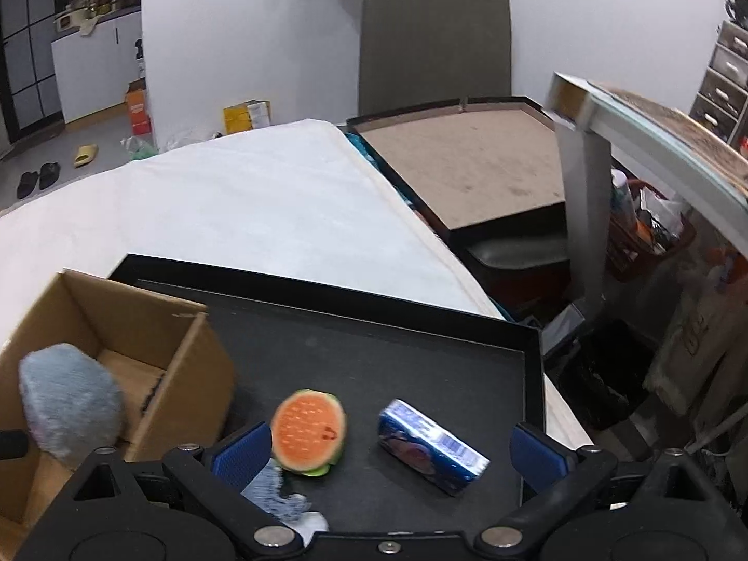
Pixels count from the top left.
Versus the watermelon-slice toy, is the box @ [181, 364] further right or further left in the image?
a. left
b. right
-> a
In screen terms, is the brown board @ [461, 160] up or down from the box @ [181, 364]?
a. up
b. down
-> a
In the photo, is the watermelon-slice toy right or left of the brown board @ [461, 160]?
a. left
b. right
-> a
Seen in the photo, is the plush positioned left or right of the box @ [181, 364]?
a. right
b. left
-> b
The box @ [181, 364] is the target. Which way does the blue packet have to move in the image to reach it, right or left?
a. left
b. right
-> a
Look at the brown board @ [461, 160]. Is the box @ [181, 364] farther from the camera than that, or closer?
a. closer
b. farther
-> a
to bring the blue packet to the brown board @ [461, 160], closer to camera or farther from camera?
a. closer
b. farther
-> b
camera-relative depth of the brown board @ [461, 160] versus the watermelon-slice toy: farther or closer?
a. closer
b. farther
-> b
